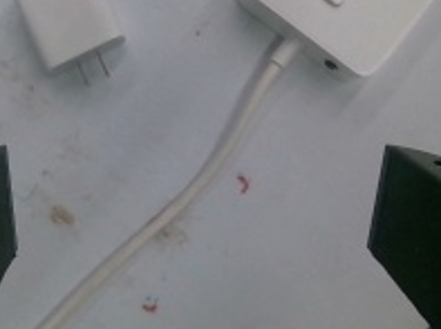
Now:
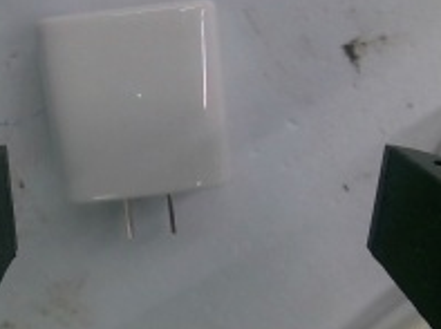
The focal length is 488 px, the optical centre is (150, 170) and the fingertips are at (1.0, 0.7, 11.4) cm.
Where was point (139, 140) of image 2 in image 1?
[69, 27]
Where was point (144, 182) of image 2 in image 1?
[77, 45]
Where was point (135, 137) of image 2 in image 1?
[67, 27]
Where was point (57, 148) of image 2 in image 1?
[36, 46]
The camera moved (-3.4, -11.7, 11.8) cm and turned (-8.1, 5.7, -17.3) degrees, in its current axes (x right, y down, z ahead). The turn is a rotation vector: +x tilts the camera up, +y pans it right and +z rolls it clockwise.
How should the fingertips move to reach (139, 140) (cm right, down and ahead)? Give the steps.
Same point in image 1: (69, 27)
Lens distortion: small
Without the rotation = (69, 27) rotated by (8.1, -5.7, 17.3) degrees = (74, -81)
Disparity in y = -81 − 140 = -221 px
Pixels from centre = -81 − 170 = -251 px
Depth = (focal length × move down − pixels from centre × move ahead) ÷ disparity = (488 × (-11.7) − (-251) × 11.8) ÷ (-221) = (-5709.6 − (-2961.8)) ÷ (-221) = -2747.8 ÷ (-221) = 12.4 cm
Right of the camera = (x − centre x) × depth ÷ focal length = (139 − 150) × 12.4 ÷ 488 = -0.3 cm
Down from the camera = (y − centre y) × depth ÷ focal length = (140 − 170) × 12.4 ÷ 488 = -0.8 cm
Offset = (right, down, depth) − fingertips = (-0.3, -0.8, 12.4) − (1.0, 0.7, 11.4) = (-1.3, -1.5, 1.0) cm
Between the fingers? maybe
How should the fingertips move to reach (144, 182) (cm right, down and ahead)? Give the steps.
Same point in image 1: (77, 45)
Lens distortion: small
Without the rotation = (77, 45) rotated by (8.1, -5.7, 17.3) degrees = (77, -59)
Disparity in y = -59 − 182 = -241 px
Pixels from centre = -59 − 170 = -229 px
Depth = (focal length × move down − pixels from centre × move ahead) ÷ disparity = (488 × (-11.7) − (-229) × 11.8) ÷ (-241) = (-5709.6 − (-2702.2)) ÷ (-241) = -3007.4 ÷ (-241) = 12.5 cm
Right of the camera = (x − centre x) × depth ÷ focal length = (144 − 150) × 12.5 ÷ 488 = -0.2 cm
Down from the camera = (y − centre y) × depth ÷ focal length = (182 − 170) × 12.5 ÷ 488 = 0.3 cm
Offset = (right, down, depth) − fingertips = (-0.2, 0.3, 12.5) − (1.0, 0.7, 11.4) = (-1.2, -0.4, 1.1) cm
Between the fingers? maybe
